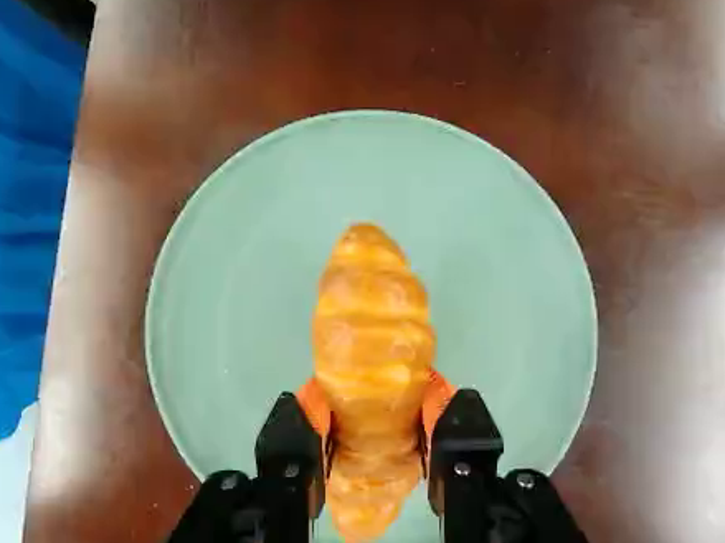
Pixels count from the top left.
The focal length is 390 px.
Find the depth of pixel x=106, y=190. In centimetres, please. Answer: Approximately 25.3 centimetres.
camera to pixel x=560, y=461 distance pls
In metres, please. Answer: Approximately 0.231 metres.
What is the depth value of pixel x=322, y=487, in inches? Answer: Approximately 5.2 inches.
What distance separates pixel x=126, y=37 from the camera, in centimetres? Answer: Approximately 25.5 centimetres.
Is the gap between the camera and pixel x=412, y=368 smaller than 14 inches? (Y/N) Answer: Y.
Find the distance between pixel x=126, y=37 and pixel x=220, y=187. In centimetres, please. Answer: Approximately 11.5 centimetres.
